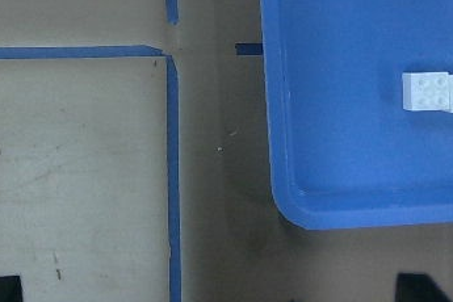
Input: what's the forward distance to the block located at x=426, y=89 from the fingertips along the gripper's axis
[cm] Leave out the unit.
Output: 35.7
Input: The gripper needs to line up with the block located at x=426, y=89; what side-to-side move does that take in cm?
Output: 20.5 to the right
